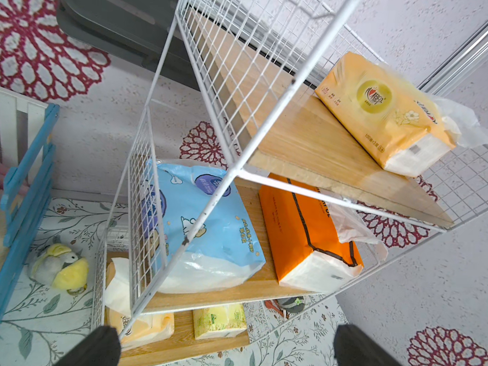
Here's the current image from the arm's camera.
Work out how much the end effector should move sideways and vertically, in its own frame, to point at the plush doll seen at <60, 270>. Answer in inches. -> 10.3 in left and 6.5 in down.
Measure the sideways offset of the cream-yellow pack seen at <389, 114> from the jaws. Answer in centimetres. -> 14.7 cm right.
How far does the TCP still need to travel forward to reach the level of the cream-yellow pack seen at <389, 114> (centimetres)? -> 17.3 cm.
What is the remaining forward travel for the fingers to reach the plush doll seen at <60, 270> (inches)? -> 8.7 in.
